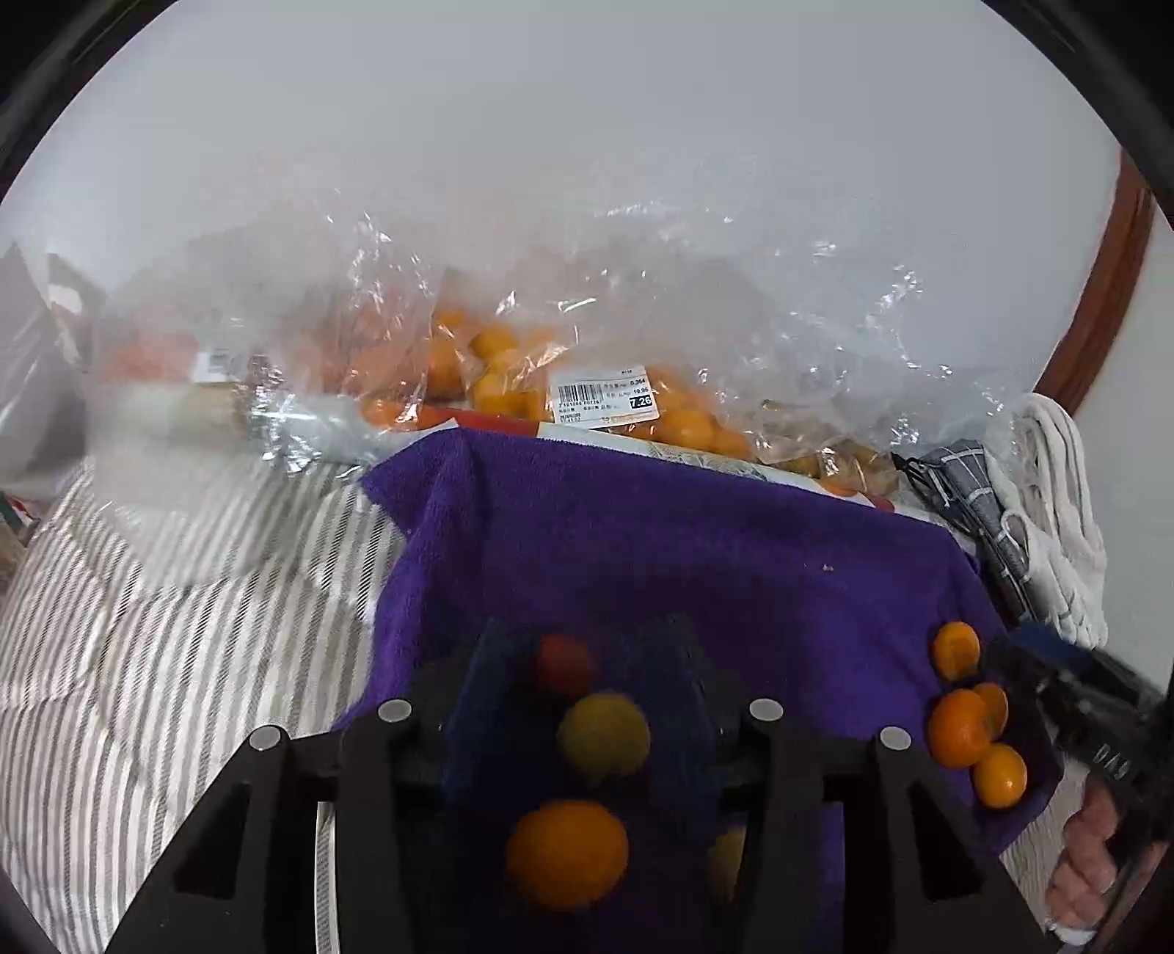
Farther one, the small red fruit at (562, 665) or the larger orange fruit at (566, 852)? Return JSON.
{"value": "small red fruit"}
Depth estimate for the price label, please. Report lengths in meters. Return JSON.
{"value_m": 0.242}
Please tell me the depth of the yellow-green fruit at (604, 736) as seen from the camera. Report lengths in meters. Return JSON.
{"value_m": 0.115}
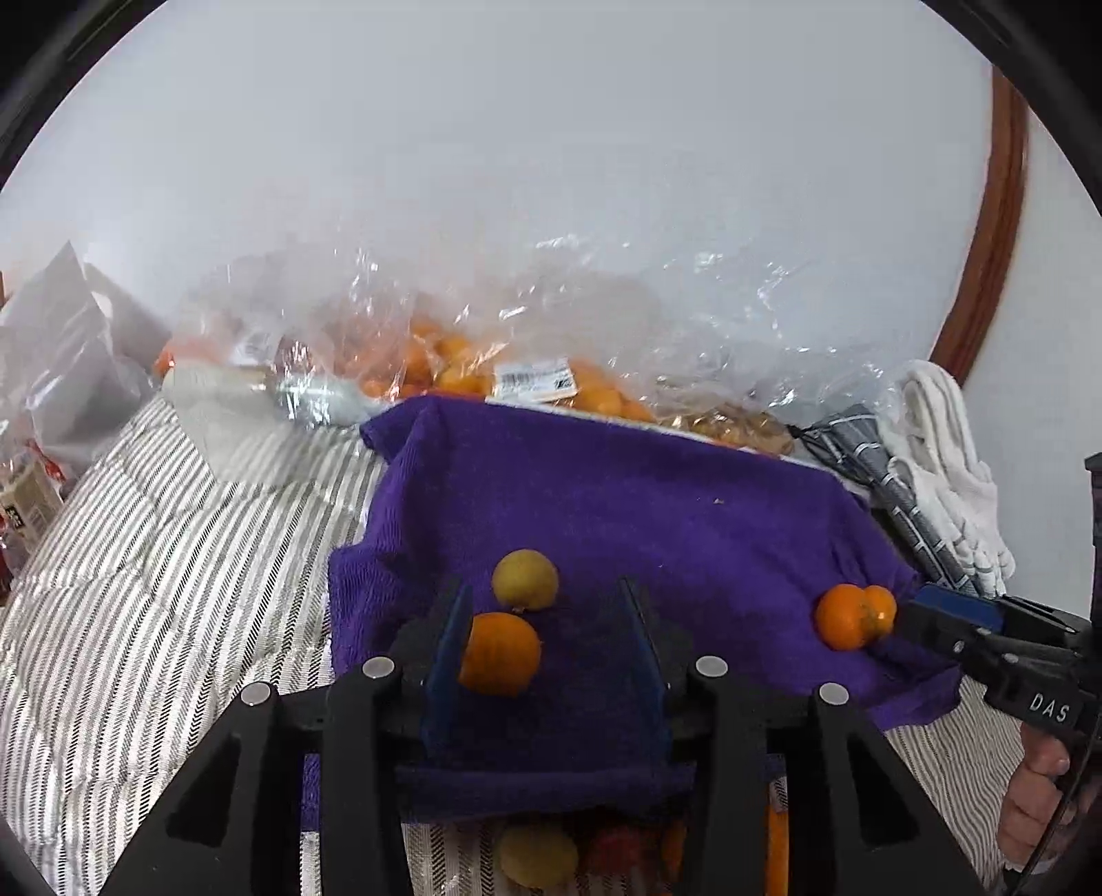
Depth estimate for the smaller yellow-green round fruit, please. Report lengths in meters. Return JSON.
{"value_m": 0.166}
